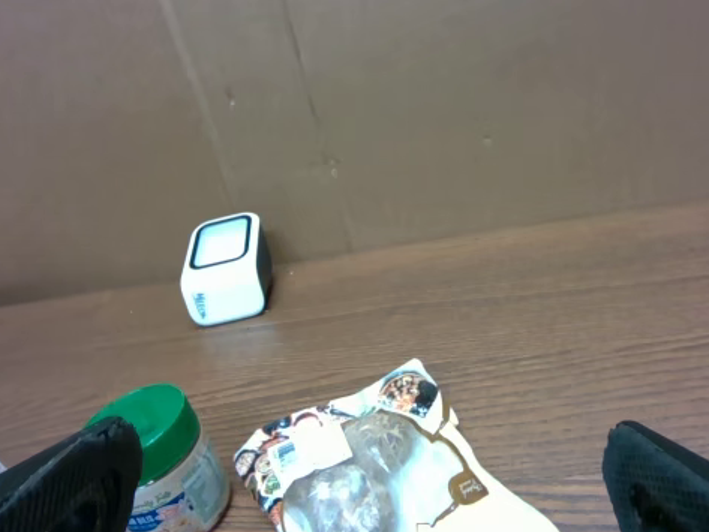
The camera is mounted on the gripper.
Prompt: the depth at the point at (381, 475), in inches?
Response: 11.0 in

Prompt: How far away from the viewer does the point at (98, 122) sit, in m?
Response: 0.646 m

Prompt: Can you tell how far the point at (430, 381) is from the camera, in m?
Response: 0.345 m

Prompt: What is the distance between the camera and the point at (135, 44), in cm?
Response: 58.6 cm

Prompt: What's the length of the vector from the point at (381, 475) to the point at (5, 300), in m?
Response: 0.824 m

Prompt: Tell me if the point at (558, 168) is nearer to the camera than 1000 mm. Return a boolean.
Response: true

